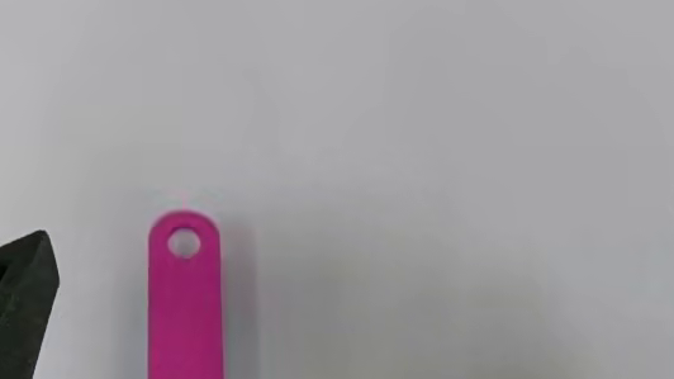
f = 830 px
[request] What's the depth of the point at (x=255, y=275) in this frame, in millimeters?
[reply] Estimated at 239 mm.
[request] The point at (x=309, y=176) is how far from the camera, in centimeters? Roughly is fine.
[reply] The point at (x=309, y=176) sits about 26 cm away.
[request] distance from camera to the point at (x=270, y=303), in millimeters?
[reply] It's about 236 mm away.
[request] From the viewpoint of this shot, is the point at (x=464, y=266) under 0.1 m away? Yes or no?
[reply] No.
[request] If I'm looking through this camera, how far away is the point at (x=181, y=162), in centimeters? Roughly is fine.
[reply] Close to 25 cm.
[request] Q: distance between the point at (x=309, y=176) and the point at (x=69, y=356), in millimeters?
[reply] Around 89 mm, point to point.
